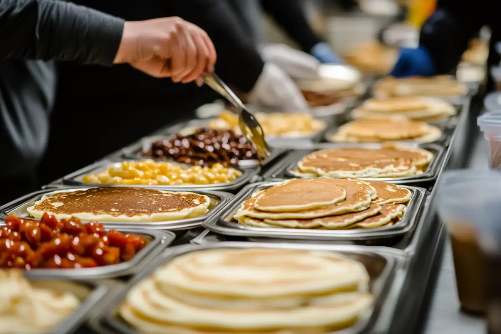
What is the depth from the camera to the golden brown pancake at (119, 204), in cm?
141.2
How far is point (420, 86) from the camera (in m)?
2.387
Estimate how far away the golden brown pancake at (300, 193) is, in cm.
137.2
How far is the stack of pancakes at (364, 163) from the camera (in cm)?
156.5
